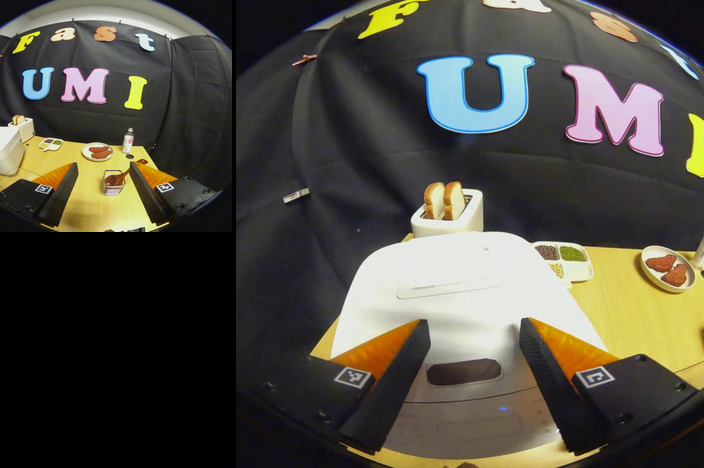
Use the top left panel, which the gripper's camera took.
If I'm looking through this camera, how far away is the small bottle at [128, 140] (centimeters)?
Looks like 65.1 centimetres.

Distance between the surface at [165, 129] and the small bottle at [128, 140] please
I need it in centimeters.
55.1 centimetres or so.

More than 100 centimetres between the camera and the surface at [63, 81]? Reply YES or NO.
NO.

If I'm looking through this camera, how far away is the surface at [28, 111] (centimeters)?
Depth: 66.1 centimetres.

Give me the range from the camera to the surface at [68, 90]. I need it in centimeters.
About 72.8 centimetres from the camera.

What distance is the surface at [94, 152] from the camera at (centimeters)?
It's 61.2 centimetres away.

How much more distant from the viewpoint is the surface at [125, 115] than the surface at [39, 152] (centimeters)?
The gap is 40.6 centimetres.

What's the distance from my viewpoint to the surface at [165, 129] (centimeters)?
It's 97.7 centimetres away.

